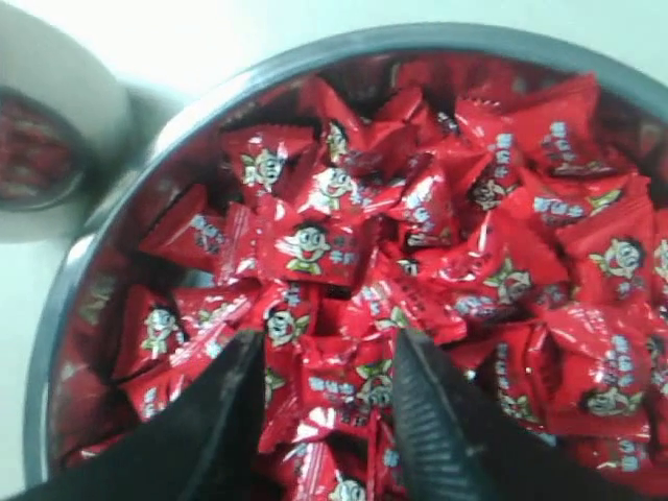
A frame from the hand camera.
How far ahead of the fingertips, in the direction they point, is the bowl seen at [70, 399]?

Roughly 0.035 meters.

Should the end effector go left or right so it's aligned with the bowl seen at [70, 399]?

That's left.

